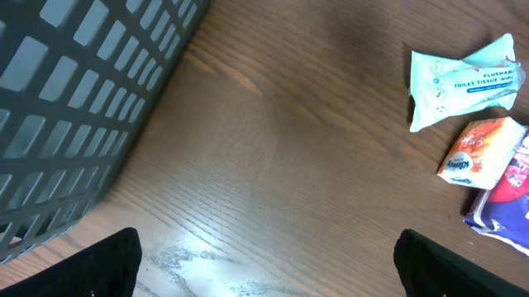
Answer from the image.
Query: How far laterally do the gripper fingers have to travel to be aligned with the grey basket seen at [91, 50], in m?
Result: 0.107 m left, approximately.
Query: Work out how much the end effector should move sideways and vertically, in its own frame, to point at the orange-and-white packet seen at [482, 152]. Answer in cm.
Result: Shift 21.7 cm right and 4.8 cm down.
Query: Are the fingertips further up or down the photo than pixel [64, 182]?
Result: The fingertips are further down in the photo.
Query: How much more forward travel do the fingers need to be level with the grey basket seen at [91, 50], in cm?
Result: Approx. 10.1 cm.
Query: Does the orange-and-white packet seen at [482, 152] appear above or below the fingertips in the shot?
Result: In the shot, the orange-and-white packet seen at [482, 152] is above the fingertips.
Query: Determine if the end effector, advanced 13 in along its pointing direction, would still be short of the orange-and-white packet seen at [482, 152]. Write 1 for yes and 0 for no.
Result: 0
